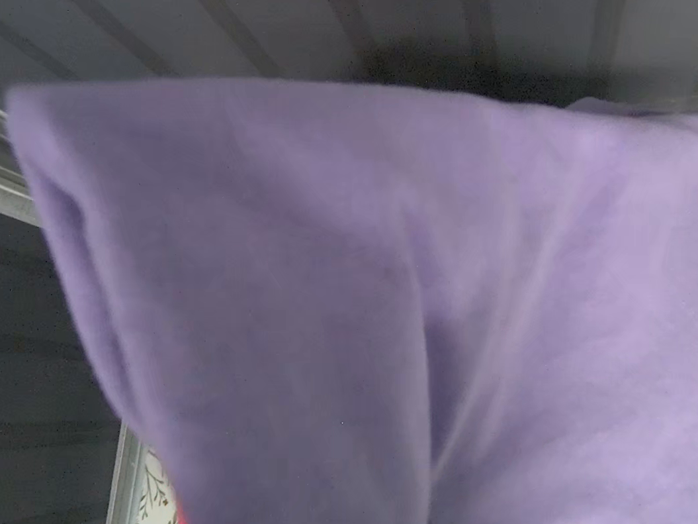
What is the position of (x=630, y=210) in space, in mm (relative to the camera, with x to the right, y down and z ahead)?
(88, -15, 133)

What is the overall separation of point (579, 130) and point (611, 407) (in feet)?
0.246

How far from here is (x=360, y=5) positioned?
0.202 m

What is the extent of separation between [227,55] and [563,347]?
0.211 m

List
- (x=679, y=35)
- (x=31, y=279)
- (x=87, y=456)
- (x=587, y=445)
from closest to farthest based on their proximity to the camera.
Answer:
(x=587, y=445), (x=679, y=35), (x=31, y=279), (x=87, y=456)

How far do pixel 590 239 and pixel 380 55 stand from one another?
150mm

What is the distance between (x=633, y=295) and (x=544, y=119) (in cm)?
5.6

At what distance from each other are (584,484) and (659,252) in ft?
0.234

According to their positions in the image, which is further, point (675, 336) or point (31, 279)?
point (31, 279)

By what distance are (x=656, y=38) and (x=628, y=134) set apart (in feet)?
0.368

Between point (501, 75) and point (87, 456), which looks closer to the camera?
point (501, 75)

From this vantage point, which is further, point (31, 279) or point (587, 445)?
point (31, 279)

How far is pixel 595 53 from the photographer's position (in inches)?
8.62

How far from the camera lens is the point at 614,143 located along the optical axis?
13.3cm

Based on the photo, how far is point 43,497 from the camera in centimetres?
34.8

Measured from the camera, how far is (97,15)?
0.220m

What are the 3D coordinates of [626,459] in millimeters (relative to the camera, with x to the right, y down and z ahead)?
(77, 51, 119)

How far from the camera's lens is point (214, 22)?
219 mm

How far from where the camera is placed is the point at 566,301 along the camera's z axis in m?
0.124

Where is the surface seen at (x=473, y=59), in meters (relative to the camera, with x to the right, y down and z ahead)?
(0.066, -0.099, 0.229)

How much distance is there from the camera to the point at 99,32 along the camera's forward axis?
0.230m

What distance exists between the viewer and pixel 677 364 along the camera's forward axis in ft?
0.429

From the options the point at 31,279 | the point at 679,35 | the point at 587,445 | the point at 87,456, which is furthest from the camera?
the point at 87,456
